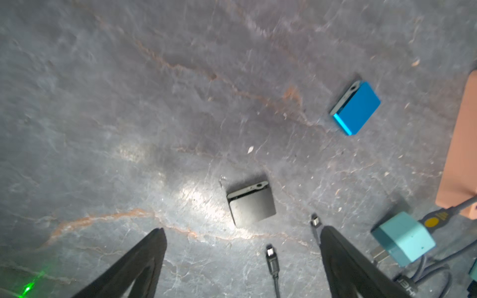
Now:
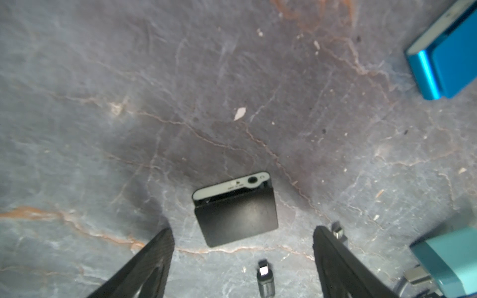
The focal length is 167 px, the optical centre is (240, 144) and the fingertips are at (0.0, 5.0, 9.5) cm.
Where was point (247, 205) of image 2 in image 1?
[257, 201]
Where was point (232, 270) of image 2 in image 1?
[249, 253]
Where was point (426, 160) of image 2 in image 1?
[361, 169]
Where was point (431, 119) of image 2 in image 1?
[354, 144]
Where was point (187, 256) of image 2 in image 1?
[220, 242]
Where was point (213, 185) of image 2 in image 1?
[238, 190]
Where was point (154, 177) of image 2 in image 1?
[205, 187]
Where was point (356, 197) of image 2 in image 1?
[323, 195]
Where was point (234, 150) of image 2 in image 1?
[248, 169]
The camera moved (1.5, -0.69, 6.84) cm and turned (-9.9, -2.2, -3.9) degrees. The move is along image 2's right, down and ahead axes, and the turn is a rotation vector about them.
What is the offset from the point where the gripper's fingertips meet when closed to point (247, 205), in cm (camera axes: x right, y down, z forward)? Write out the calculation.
In image 1: (257, 201)
Lens distortion: small
Corrected for the turn = (257, 201) rotated by (9.9, 2.2, 3.9) degrees = (260, 172)
Parallax in y = 172 − 205 = -33 px
Pixels from centre = 172 − 144 = 28 px
Depth = (focal length × move down − pixels from centre × move ahead) / parallax = (167 × (-0.69) − 28 × 6.84) / (-33) = (-115.23 − 191.52) / (-33) = -306.75 / (-33) = 9.3 cm
Right of the camera ≈ 0.4 cm
Down from the camera ≈ 3.2 cm
From the fingertips = (right, down, depth) − fingertips = (0.4, 3.2, 9.3) − (0.0, 5.0, 9.5) = (0.4, -1.8, -0.2) cm
Is that point where the fingertips would close? maybe
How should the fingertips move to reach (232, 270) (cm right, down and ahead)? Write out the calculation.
In image 1: (249, 253)
Lens distortion: small
Corrected for the turn = (249, 253) rotated by (9.9, 2.2, 3.9) degrees = (248, 216)
Parallax in y = 216 − 270 = -54 px
Pixels from centre = 216 − 144 = 72 px
Depth = (focal length × move down − pixels from centre × move ahead) / parallax = (167 × (-0.69) − 72 × 6.84) / (-54) = (-115.23 − 492.48) / (-54) = -607.71 / (-54) = 11.3 cm
Right of the camera ≈ -0.5 cm
Down from the camera ≈ 8.0 cm
From the fingertips = (right, down, depth) − fingertips = (-0.5, 8.0, 11.3) − (0.0, 5.0, 9.5) = (-0.5, 3.0, 1.8) cm
Is that point where the fingertips would close? no
